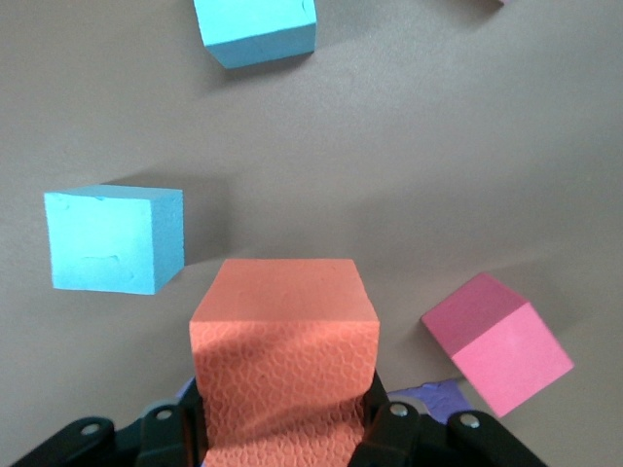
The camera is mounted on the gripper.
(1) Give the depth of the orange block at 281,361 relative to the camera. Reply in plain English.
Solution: Along the camera's viewing axis, the orange block at 281,361 is 12.0 centimetres out.
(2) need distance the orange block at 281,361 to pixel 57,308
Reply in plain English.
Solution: Going straight from the orange block at 281,361 to pixel 57,308 covers 25.4 centimetres.
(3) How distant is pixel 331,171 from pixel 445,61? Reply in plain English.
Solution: Pixel 445,61 and pixel 331,171 are 10.6 centimetres apart.
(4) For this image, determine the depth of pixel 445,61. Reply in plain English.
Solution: Relative to the camera, pixel 445,61 sits at a depth of 25.2 centimetres.
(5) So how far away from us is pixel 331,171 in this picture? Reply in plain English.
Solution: Measured from the camera, pixel 331,171 is 26.8 centimetres away.
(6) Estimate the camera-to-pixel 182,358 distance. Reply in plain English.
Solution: Measured from the camera, pixel 182,358 is 29.9 centimetres away.
